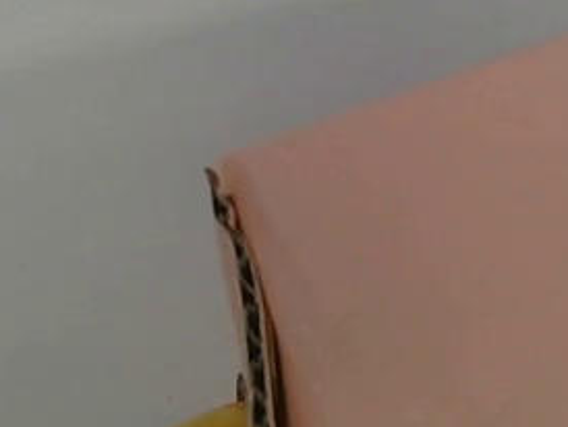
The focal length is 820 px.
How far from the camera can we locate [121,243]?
291 millimetres

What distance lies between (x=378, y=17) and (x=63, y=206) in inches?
6.20

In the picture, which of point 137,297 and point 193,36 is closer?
point 137,297

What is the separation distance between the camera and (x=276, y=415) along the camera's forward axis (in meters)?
0.081

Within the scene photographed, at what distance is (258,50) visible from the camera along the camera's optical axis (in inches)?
13.29

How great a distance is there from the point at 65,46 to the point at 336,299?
0.900 ft

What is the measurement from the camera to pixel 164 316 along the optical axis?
0.280 metres

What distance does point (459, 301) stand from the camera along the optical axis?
86mm

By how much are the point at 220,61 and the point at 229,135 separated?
0.123ft

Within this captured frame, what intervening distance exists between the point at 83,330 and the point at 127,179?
0.060m

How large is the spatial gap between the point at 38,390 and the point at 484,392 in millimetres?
213

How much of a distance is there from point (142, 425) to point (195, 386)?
0.021 m

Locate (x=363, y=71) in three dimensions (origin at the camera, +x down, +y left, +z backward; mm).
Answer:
(-59, -33, -337)

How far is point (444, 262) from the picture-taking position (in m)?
0.090

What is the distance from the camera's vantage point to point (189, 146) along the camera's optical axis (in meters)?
0.313

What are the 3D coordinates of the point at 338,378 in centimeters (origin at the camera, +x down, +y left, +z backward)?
(1.6, -0.5, -8.1)

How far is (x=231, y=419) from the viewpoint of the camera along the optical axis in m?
0.085

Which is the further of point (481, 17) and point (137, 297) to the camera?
point (481, 17)

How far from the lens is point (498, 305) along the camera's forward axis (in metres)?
0.086

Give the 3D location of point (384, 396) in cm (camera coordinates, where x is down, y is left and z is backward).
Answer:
(1.7, -1.0, -7.9)
